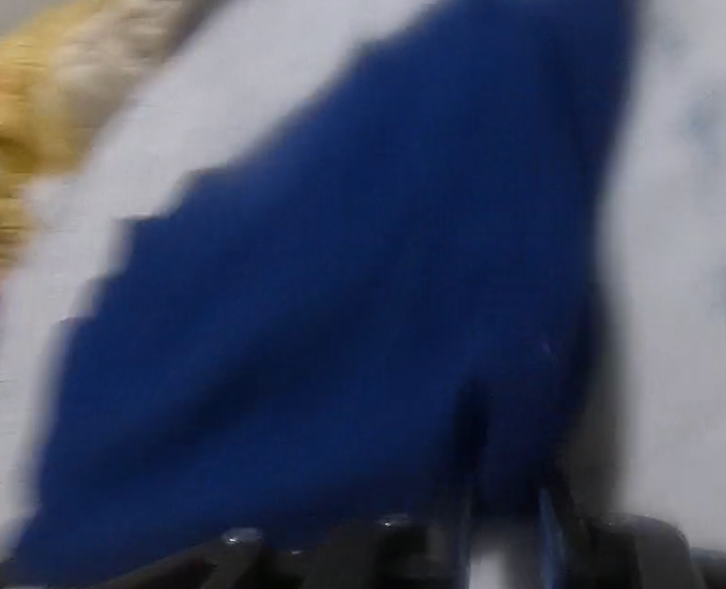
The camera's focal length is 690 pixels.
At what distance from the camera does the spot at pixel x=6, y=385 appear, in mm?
Maybe 704 mm.
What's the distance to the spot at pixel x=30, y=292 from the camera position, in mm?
Its depth is about 790 mm.
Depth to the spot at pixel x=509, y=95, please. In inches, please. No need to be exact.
The spot at pixel x=509, y=95 sits about 9 in away.
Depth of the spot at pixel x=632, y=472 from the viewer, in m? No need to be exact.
Around 0.15 m.
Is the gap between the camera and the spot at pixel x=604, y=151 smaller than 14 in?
Yes
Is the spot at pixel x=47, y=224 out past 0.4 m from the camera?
Yes
